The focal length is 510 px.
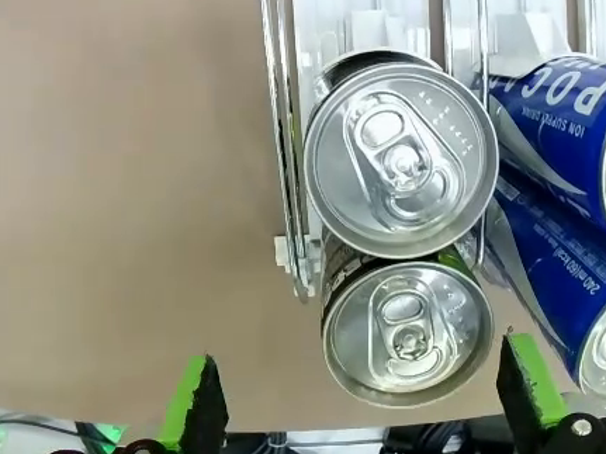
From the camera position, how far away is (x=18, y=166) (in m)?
0.27

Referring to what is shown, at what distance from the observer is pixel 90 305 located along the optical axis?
295mm

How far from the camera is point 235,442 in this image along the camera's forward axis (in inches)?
19.68

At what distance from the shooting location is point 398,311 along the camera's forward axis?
0.15 m

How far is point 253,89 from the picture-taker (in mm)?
248

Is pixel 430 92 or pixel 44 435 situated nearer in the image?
pixel 430 92

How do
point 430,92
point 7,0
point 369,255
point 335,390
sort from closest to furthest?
point 430,92
point 369,255
point 7,0
point 335,390

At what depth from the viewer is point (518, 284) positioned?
18.3 centimetres

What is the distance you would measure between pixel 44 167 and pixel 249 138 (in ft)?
0.40

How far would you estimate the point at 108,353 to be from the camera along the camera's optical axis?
30.7 centimetres

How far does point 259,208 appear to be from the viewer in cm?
26.9

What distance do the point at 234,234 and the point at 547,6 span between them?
20.5 cm

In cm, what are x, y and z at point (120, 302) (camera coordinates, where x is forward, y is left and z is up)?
(29.3, 11.1, -4.6)

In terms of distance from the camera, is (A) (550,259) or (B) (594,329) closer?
(B) (594,329)

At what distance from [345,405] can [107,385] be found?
0.16 meters

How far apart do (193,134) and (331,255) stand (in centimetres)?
11.7

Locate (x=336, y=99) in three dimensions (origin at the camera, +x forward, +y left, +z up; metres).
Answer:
(0.126, -0.008, 0.032)

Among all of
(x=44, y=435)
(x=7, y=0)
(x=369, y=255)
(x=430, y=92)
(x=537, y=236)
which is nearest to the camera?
(x=430, y=92)

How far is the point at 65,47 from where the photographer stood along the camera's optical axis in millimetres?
241

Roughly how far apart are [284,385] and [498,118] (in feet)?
0.68

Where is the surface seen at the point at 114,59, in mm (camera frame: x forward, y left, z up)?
(243, 99, 86)

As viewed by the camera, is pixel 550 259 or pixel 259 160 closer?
pixel 550 259

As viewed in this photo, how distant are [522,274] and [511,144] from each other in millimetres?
50
